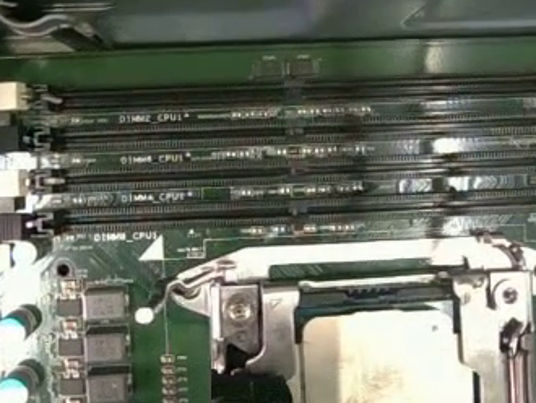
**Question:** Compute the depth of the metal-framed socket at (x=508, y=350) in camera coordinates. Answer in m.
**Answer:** 0.175 meters

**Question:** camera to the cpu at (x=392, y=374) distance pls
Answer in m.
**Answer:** 0.169 meters

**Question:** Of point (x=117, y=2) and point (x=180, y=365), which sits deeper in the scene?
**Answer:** Point (x=180, y=365)

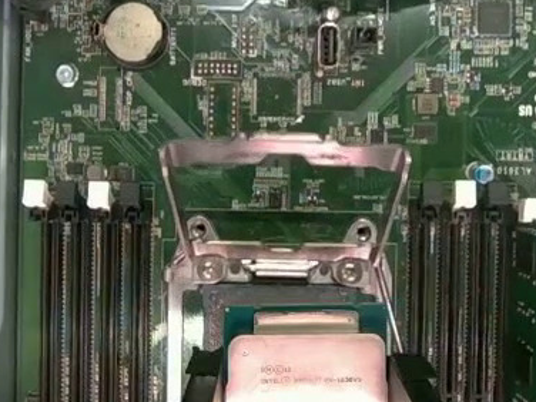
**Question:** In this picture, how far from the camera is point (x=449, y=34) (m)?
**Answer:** 0.190 meters

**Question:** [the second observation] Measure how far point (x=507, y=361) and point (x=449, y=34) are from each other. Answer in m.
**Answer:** 0.112 meters

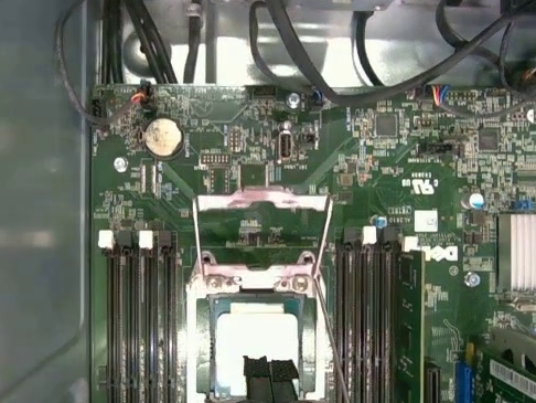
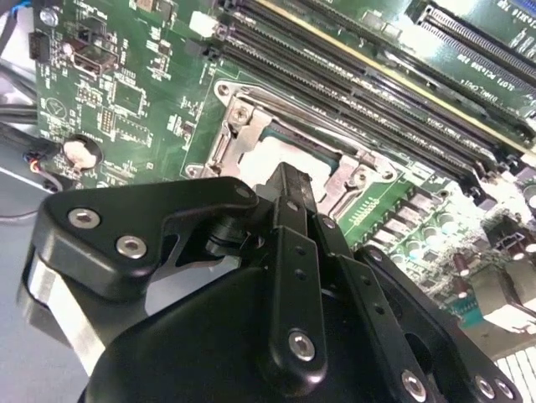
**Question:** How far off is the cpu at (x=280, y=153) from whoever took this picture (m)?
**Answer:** 0.172 meters

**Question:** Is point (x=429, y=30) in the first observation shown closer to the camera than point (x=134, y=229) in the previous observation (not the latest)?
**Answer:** Yes

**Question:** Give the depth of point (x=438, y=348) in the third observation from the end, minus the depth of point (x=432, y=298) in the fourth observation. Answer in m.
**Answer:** -0.036 meters

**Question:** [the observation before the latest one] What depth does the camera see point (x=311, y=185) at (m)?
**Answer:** 0.245 meters

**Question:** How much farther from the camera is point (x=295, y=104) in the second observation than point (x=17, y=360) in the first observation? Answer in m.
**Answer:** 0.028 meters

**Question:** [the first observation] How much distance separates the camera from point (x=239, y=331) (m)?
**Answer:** 0.168 meters

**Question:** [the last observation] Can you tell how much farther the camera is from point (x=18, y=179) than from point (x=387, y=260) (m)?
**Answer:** 0.100 meters

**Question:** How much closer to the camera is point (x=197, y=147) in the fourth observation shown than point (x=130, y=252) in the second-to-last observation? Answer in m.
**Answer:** 0.039 meters

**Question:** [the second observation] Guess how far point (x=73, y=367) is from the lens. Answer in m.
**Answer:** 0.199 meters

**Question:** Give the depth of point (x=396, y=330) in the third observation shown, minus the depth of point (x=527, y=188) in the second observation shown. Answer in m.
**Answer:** 0.048 meters

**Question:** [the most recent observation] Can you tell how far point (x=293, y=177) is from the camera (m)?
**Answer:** 0.153 meters

